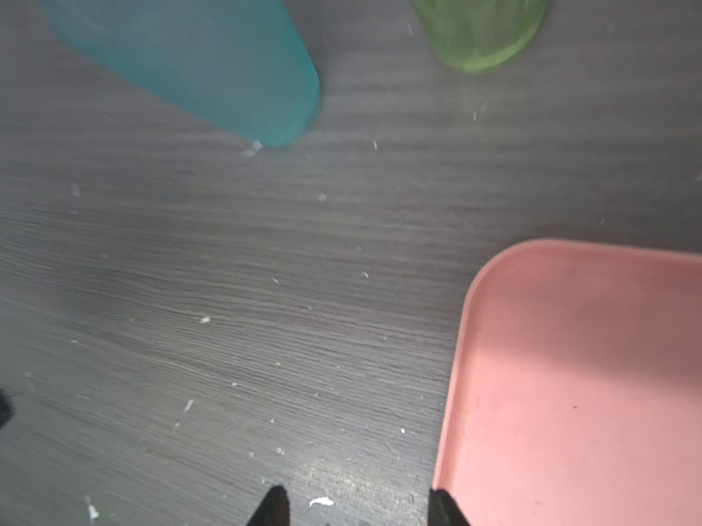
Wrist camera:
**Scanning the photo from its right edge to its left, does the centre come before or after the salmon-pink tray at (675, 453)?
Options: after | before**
after

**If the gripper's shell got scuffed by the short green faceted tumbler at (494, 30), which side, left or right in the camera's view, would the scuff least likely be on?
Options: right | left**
left

